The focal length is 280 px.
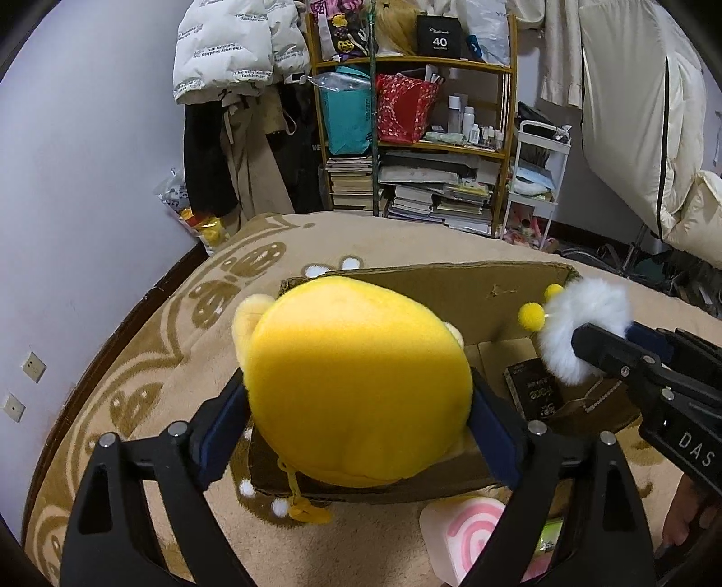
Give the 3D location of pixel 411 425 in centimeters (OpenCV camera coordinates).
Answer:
(1.8, 4.4, 8.5)

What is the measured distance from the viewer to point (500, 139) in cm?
79.5

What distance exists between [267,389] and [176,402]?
24.1 cm

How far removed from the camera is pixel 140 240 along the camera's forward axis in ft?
2.763

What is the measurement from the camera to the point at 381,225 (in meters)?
0.470

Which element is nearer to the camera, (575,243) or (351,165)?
(351,165)

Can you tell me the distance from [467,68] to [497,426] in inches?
45.26

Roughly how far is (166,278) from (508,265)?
1249 millimetres

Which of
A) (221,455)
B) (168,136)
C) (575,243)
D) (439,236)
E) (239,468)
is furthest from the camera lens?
(575,243)

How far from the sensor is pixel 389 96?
754mm

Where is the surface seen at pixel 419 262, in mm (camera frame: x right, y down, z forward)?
(89, -46, 387)

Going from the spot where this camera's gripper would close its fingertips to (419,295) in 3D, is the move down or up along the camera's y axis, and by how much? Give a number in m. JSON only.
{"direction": "up", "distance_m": 0.034}

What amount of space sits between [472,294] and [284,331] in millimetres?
174

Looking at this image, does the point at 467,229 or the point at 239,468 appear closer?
the point at 239,468

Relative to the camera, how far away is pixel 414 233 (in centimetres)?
44.4

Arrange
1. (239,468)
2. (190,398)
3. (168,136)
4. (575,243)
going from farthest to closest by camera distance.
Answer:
(575,243), (168,136), (190,398), (239,468)

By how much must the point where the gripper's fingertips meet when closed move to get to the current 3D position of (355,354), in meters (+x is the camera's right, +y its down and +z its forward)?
(0.000, -0.016, -0.044)

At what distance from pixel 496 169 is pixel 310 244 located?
0.832 meters

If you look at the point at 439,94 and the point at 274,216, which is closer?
the point at 274,216

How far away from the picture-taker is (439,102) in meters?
0.826

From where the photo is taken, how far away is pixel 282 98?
2.821 feet

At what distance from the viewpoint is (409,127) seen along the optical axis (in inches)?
32.43

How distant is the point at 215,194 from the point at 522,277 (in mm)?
1014

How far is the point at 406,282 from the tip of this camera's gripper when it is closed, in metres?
0.093

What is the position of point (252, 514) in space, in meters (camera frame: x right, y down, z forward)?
(-0.088, 0.184, 0.168)

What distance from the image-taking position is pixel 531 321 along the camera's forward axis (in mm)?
125

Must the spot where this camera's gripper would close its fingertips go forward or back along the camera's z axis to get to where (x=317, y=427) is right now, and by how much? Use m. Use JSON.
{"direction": "back", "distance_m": 0.047}
